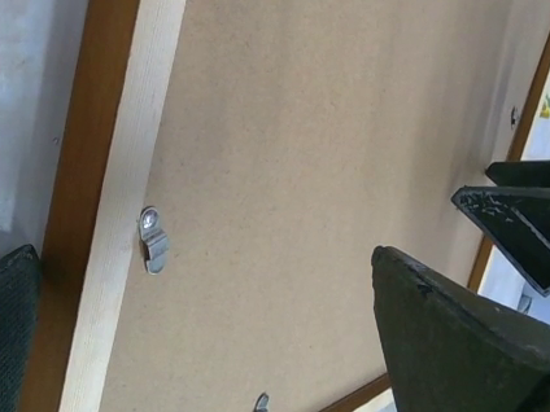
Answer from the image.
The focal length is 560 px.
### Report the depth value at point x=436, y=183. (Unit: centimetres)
38.1 centimetres.

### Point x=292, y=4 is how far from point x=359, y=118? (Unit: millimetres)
82 millimetres.

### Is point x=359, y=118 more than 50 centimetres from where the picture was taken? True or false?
False.

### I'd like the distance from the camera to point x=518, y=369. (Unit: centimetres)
8.6 centimetres.

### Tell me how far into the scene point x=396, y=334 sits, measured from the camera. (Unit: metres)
0.135 metres.

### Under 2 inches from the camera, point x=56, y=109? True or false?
False.

